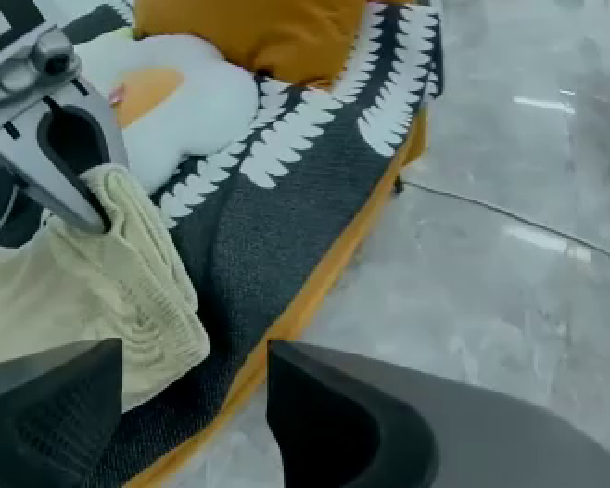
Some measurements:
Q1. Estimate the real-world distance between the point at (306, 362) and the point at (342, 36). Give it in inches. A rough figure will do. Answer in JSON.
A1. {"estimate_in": 12}

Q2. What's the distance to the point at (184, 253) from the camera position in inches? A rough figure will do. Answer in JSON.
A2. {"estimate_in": 8}

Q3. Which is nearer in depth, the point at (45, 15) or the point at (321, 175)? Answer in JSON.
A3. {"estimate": "point at (45, 15)"}

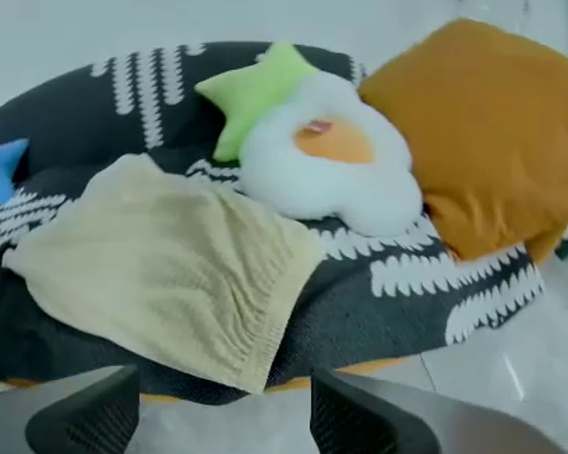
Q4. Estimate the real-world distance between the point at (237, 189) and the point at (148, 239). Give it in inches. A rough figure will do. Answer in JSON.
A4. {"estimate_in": 6}

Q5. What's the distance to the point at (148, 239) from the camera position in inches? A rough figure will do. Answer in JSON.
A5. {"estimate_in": 7}

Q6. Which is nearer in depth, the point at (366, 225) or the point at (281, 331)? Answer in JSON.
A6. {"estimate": "point at (281, 331)"}

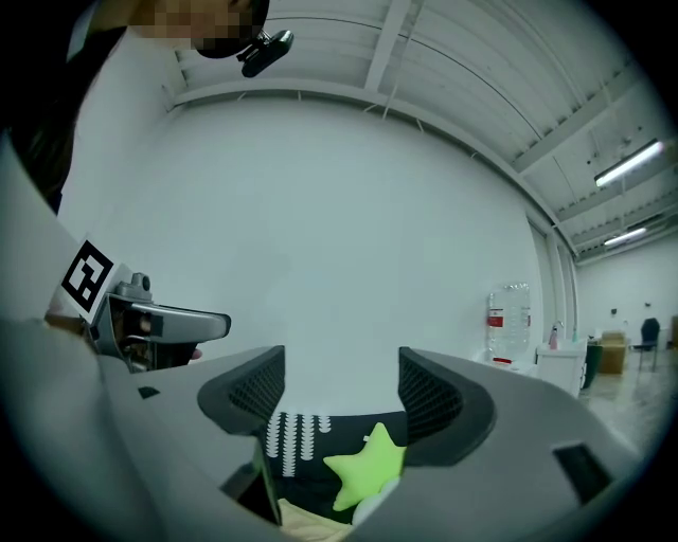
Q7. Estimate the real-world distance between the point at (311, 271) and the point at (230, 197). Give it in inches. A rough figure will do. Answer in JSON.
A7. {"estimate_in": 23}

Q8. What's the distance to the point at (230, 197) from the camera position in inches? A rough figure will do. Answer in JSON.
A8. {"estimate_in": 27}

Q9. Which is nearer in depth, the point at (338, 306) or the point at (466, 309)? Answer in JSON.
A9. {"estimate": "point at (338, 306)"}

